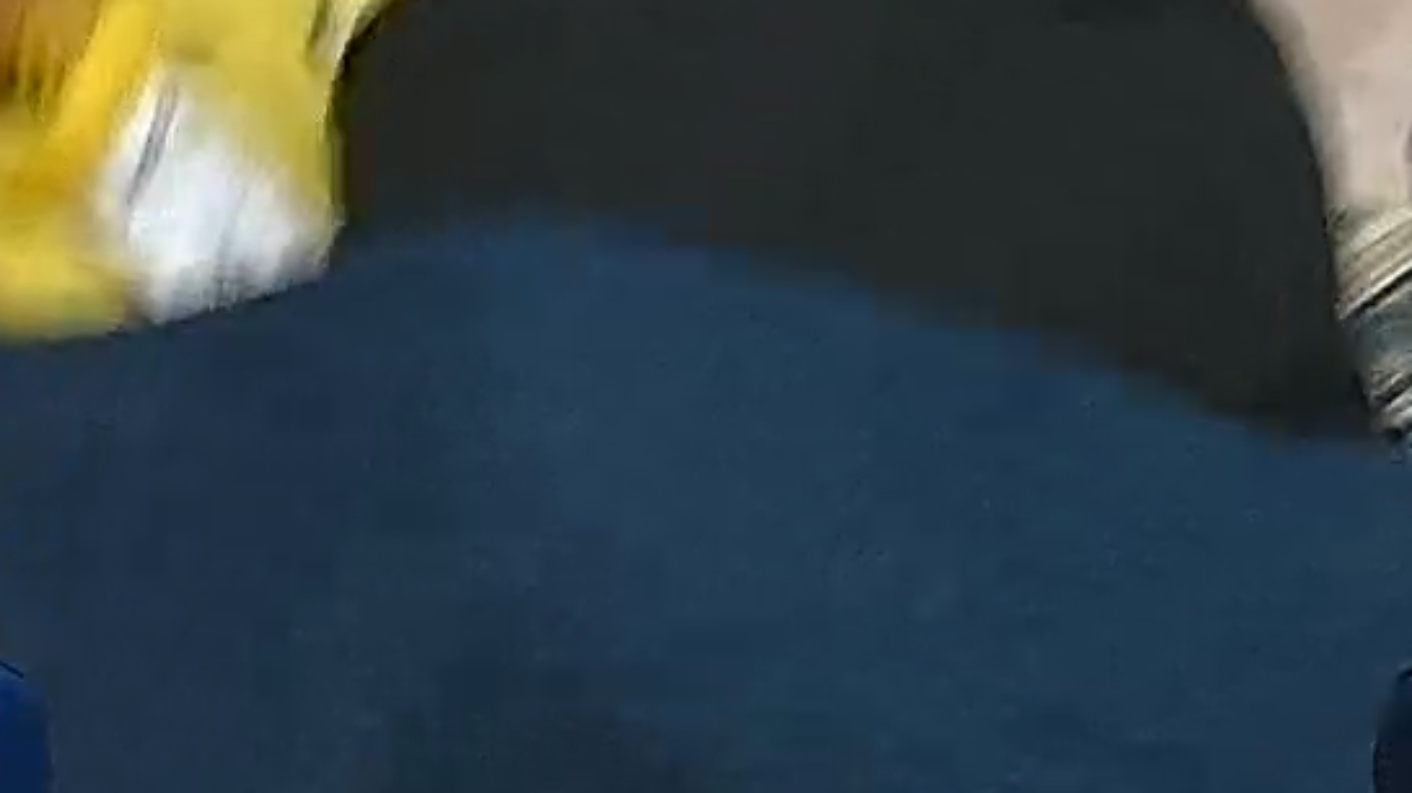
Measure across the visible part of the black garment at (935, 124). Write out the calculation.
Physical span ≈ 22.1 cm
Edges: (373, 16), (1325, 200)
Apparent span = √((1325 - 373)² + (200 - 16)²) = 970 px
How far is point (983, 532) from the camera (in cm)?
25.5
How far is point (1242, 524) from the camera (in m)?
0.270
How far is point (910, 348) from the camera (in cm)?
27.1
